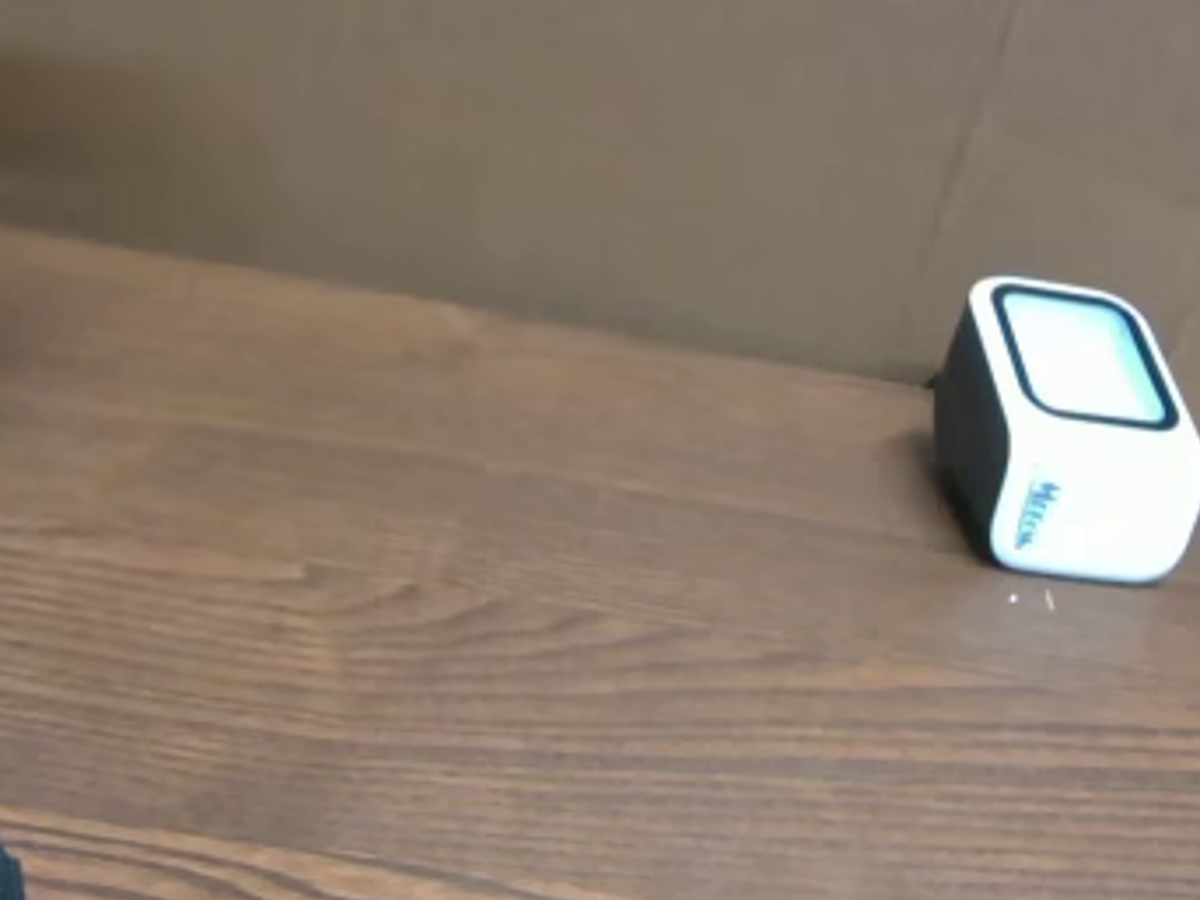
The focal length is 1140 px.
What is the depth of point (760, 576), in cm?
44.6
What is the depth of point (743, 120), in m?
0.576
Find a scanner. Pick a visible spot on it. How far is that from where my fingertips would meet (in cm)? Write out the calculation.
Where the fingertips would meet: pixel (589, 882), depth ≈ 9.5 cm
Scanner: pixel (1072, 432), depth ≈ 46.1 cm
Forward = object depth - fingertip depth = 46.1 - 9.5 = 36.6 cm
Right of the fingertips ≈ 19.3 cm
Down from the fingertips ≈ -5.3 cm
Total distance = √(forward² + right² + down²) = √(36.6² + 19.3² + (-5.3)²) = 41.7 cm
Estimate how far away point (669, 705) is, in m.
0.371
